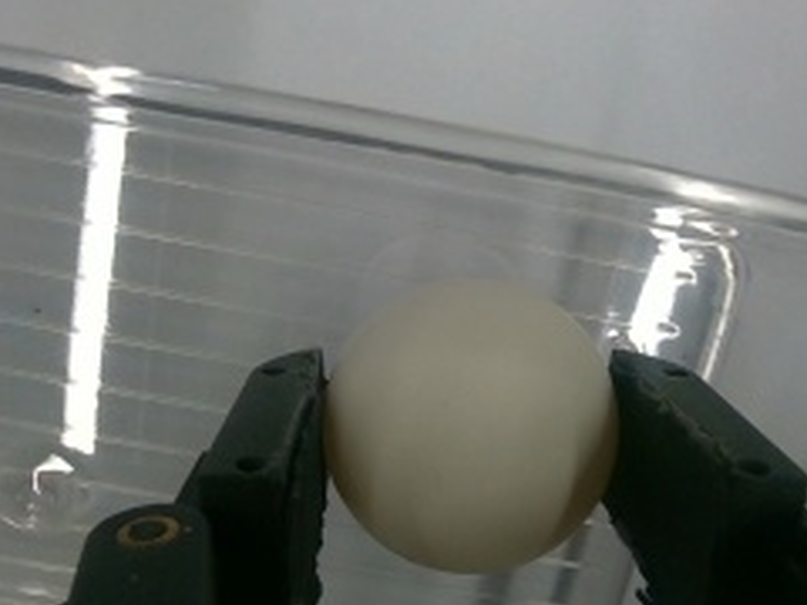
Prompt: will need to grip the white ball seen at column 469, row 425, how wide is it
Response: 36 mm

